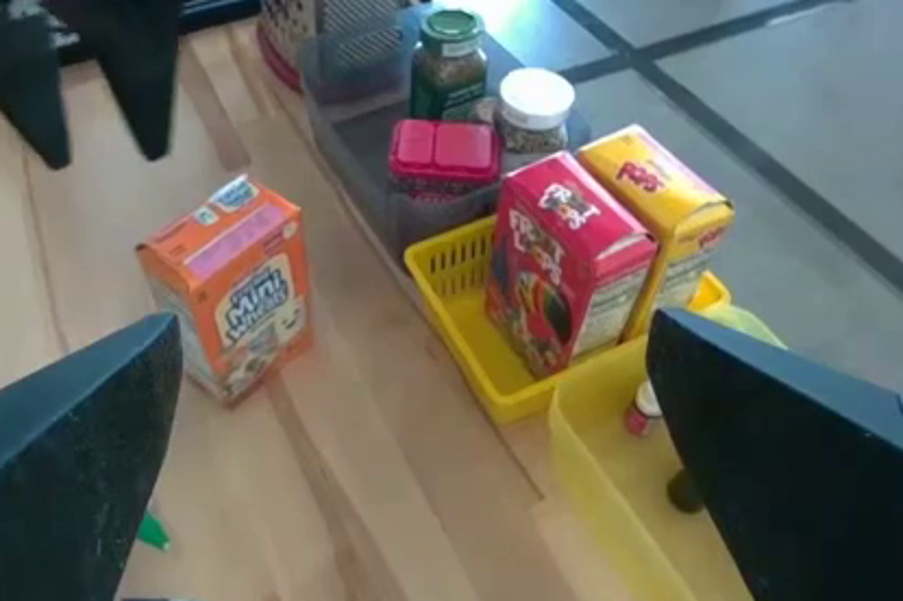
The red box at (575, 247) less wide than 0.2 metres?
Yes
quick check: the yellow tray at (449, 258) or the yellow box at (682, 210) closer to cam? Answer in a sentence.
Looking at the yellow tray at (449, 258) and the yellow box at (682, 210), what sits nearer the lens is the yellow box.
How far into the scene is the red box at (575, 247), counting from the camera, in m? Answer in a sentence.
From the lens, the red box at (575, 247) is about 0.33 metres away.
